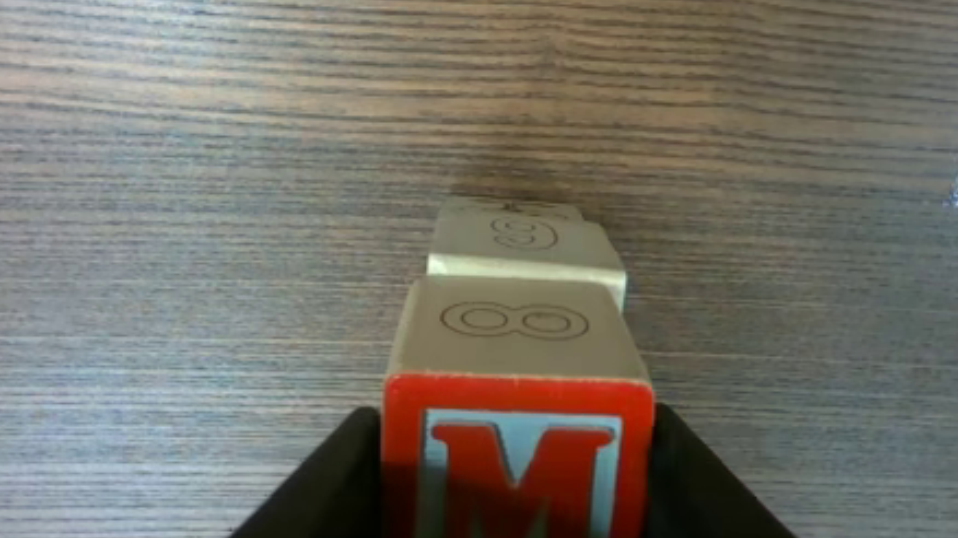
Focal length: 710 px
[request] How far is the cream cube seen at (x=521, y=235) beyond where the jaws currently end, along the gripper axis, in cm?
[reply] 4.0
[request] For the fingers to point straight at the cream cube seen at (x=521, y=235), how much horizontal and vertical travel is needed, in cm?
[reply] 0.2 to the right, then 0.9 up
